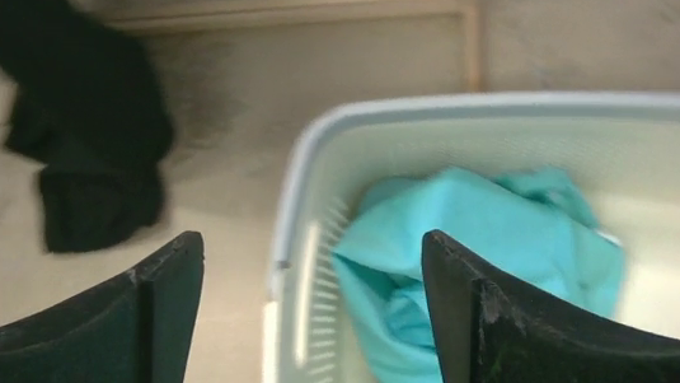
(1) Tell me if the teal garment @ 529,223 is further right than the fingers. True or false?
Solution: true
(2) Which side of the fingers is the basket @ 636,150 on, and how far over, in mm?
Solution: 238 mm to the right
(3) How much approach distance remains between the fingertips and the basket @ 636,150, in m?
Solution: 0.168 m
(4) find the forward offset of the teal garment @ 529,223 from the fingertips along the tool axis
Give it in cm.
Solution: 15.2 cm
